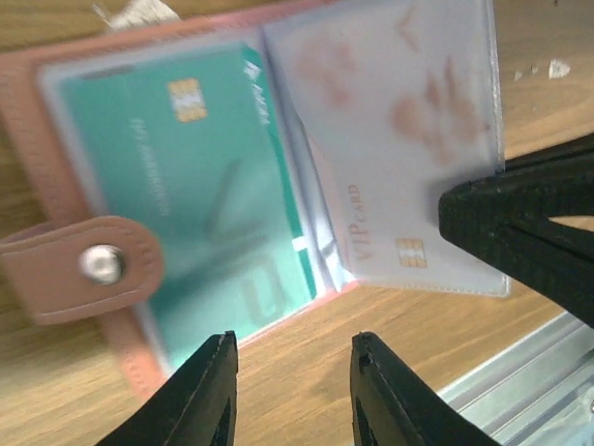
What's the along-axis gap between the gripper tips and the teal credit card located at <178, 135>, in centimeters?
In the pointing direction, the distance still to close between the jaws and the teal credit card located at <178, 135> is 4.1 cm.
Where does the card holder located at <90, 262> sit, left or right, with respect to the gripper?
Relative to my fingers, the card holder located at <90, 262> is on my left.
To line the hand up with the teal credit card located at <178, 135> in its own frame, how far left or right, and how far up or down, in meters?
The alignment correction needed for the teal credit card located at <178, 135> in gripper coordinates is 0.032 m left and 0.043 m up.
